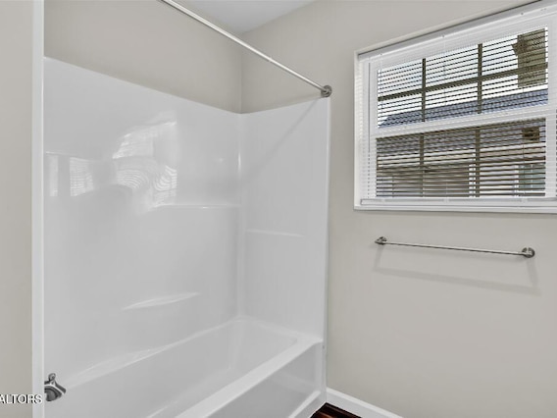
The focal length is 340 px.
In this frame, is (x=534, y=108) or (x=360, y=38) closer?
(x=534, y=108)

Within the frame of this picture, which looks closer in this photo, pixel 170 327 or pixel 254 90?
pixel 170 327

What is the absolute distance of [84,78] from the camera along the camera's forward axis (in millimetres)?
1641

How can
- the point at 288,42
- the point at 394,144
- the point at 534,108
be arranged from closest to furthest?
the point at 534,108 → the point at 394,144 → the point at 288,42

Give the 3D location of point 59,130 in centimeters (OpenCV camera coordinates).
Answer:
(-103, -37, 155)

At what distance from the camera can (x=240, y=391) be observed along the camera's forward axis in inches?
58.4

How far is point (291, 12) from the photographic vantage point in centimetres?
232

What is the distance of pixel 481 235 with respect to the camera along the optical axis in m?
1.69

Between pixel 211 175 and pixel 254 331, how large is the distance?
114cm

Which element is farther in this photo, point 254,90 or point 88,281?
point 254,90

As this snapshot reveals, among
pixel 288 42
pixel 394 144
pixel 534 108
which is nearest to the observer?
pixel 534 108

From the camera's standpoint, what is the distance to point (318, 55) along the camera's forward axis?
2.21 metres

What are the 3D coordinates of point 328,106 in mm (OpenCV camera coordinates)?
(308, -642, 2125)

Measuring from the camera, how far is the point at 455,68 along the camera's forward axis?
5.91 feet

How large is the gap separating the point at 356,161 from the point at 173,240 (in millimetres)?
1229

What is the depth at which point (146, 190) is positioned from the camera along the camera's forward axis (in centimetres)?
192

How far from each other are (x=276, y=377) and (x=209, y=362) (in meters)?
0.69

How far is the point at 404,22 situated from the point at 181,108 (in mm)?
1379

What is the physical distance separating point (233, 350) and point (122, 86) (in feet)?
6.04

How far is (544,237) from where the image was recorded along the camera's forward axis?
5.08ft

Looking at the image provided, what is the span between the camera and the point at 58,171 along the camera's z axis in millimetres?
1556

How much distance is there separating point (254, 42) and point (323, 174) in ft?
3.95

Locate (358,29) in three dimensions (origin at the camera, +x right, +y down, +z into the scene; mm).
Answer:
(476, -1072, 2038)
